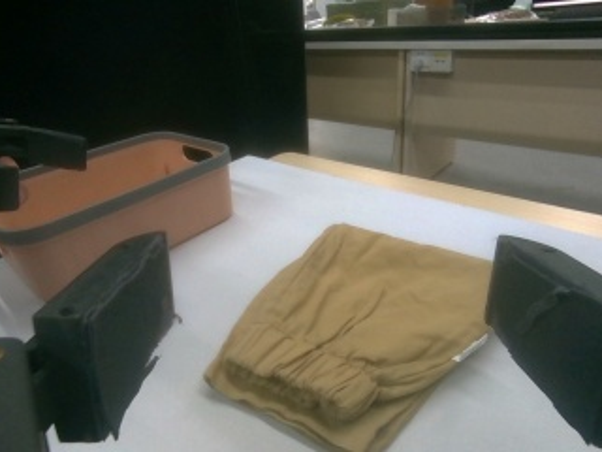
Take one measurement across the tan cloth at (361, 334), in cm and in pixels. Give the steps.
Real size ~ 15.4 cm
Edge pixels: (286, 268), (428, 392)
Size in pixels = sqrt((428 - 286)**2 + (392 - 268)**2) = 189 px
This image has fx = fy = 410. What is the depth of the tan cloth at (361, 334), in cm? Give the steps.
Depth = focal length * real size / size in pixels = 410 * 15.4 / 189 = 33.4 cm
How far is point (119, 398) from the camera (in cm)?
7.1
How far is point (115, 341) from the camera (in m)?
0.07
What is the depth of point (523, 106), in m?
1.55
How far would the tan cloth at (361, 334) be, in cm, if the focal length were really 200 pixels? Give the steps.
Depth = focal length * real size / size in pixels = 200 * 15.4 / 189 = 16.3 cm
